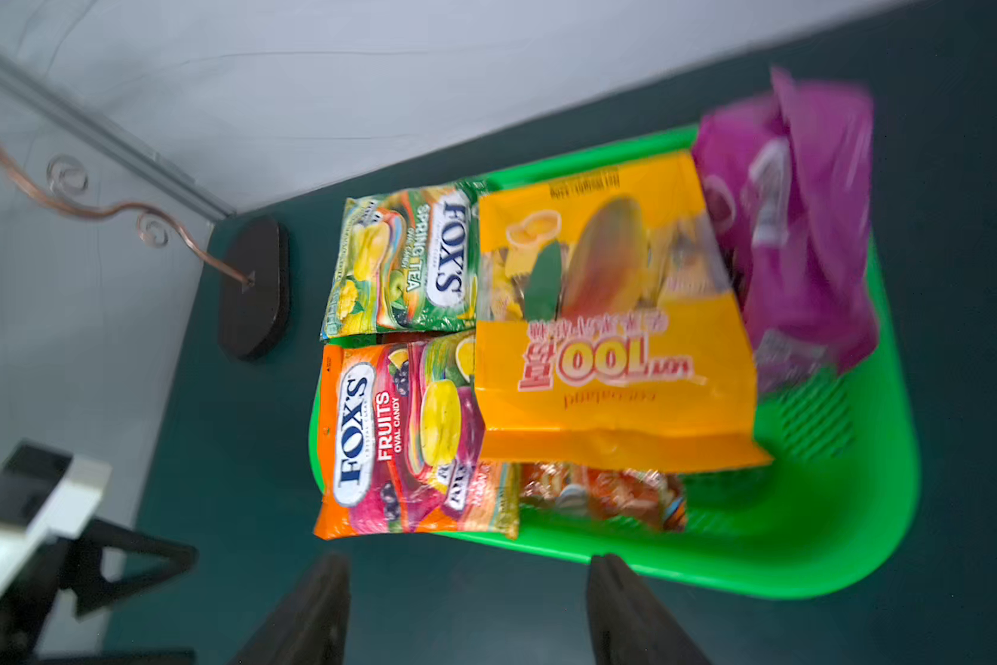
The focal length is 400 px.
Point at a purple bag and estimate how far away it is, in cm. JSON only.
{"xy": [793, 229], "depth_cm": 18.6}
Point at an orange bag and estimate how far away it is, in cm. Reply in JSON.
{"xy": [408, 440], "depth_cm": 27.9}
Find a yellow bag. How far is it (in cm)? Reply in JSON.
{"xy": [611, 322], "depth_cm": 20.6}
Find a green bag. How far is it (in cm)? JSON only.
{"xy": [408, 261], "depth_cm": 31.0}
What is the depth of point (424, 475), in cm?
26.9
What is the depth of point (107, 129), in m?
0.57
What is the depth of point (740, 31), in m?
0.39
